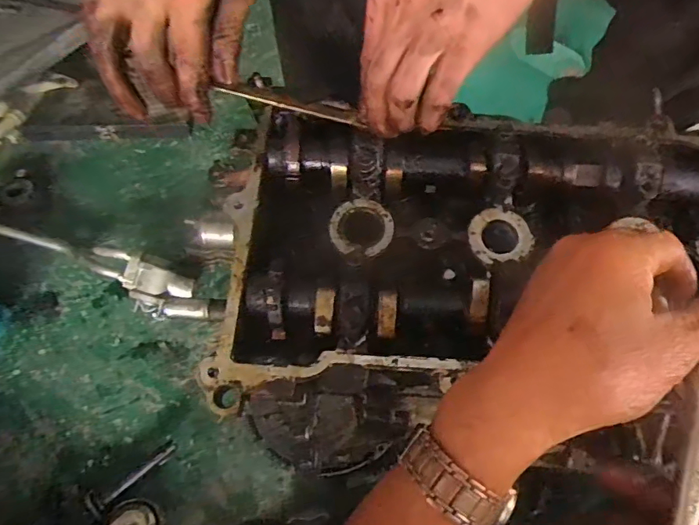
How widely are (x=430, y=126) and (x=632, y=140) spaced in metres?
0.130

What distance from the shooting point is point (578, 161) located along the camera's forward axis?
32.1 cm

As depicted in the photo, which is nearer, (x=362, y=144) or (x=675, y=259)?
(x=675, y=259)

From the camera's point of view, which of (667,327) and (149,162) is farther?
(149,162)

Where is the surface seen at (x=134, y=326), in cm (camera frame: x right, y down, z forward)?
(-35.8, 10.7, 88.4)

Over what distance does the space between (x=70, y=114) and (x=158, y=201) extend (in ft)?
0.952

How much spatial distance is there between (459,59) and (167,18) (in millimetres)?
161

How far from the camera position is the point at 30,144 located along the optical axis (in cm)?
101.5

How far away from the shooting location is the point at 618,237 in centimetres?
22.1

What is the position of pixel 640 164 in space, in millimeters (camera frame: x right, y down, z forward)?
(183, -62, 311)

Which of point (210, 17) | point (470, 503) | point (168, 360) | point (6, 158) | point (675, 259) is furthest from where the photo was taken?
point (6, 158)

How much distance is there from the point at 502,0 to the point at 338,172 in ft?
0.445

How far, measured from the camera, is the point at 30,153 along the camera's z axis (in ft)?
3.374

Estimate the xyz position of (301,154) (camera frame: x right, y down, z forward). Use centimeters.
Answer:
(-3.0, -6.8, 32.8)

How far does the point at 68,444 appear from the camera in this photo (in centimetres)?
76.1

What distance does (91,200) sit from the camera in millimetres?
1011

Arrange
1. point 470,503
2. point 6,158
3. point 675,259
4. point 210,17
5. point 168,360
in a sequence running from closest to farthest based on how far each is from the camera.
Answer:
point 470,503
point 675,259
point 210,17
point 168,360
point 6,158

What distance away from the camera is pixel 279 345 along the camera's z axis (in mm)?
303

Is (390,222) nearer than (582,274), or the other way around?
(582,274)

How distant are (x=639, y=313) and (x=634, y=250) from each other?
2.8 centimetres

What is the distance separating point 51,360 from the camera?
32.14 inches

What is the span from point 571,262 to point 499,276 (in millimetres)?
95

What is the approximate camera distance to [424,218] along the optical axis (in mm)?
331
